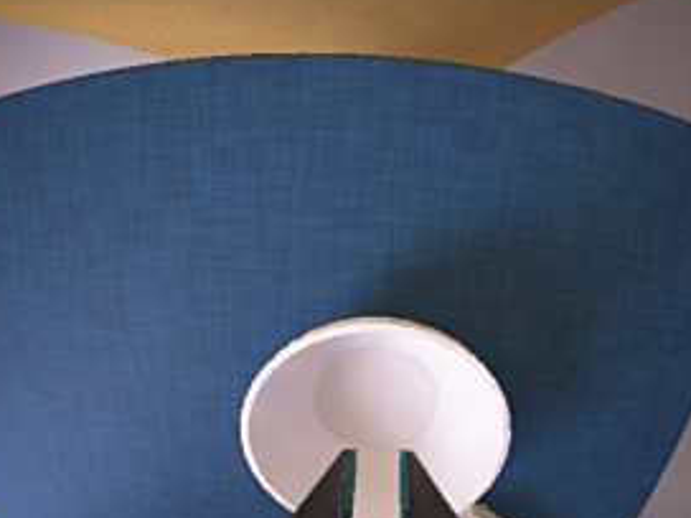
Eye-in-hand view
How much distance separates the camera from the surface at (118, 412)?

235mm

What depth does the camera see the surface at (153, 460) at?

243mm

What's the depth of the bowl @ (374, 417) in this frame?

216mm

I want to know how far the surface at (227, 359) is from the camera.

218mm

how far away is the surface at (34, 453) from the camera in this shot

257mm

